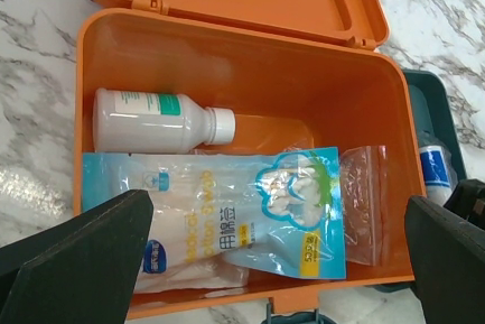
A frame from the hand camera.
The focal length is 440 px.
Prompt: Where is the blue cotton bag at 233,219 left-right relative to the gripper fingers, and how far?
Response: 3.2 centimeters left

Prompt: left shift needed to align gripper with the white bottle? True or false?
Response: true

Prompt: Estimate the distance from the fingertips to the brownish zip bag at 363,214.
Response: around 18.9 centimeters

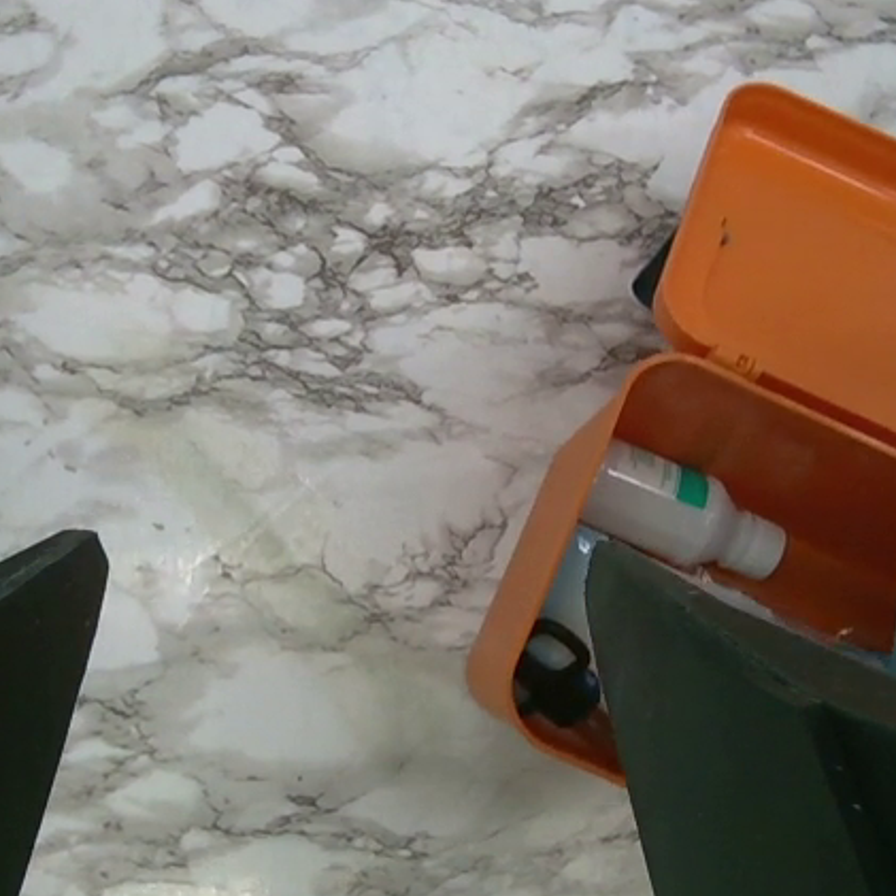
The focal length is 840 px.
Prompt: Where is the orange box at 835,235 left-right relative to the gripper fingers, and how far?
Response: 22.2 centimeters right

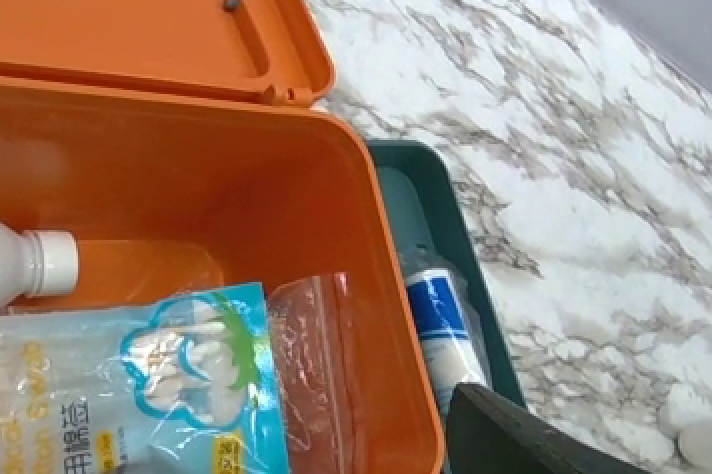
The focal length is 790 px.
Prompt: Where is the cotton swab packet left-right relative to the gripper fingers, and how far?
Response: 4.5 centimeters left

